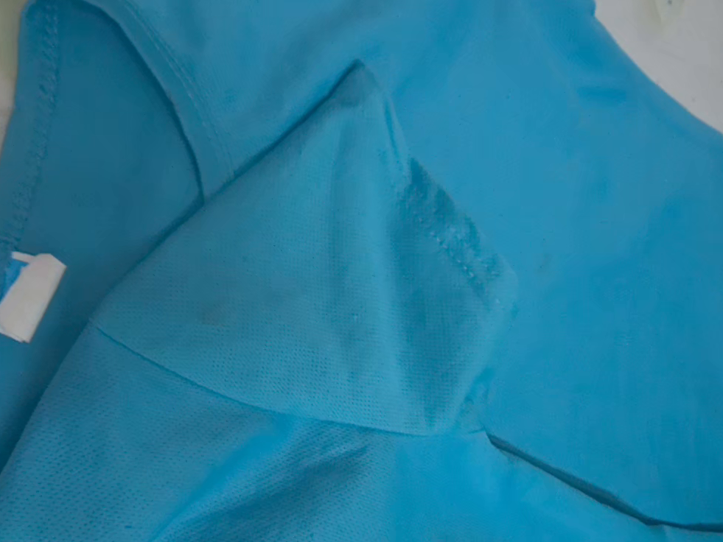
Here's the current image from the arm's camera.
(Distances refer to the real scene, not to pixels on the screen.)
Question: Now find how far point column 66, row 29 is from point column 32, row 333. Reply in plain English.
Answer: My estimate is 9 centimeters.

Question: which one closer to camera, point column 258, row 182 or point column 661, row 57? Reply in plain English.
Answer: Point column 258, row 182, I think.

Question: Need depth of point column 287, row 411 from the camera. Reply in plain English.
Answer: Somewhere near 18 centimeters.

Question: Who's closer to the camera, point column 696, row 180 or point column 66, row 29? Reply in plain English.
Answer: Point column 66, row 29 is closer to the camera.

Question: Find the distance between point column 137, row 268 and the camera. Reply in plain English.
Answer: That's 16 centimeters.

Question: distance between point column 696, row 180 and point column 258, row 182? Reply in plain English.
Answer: Close to 28 centimeters.

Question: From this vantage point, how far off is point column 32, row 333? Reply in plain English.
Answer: 14 centimeters or so.

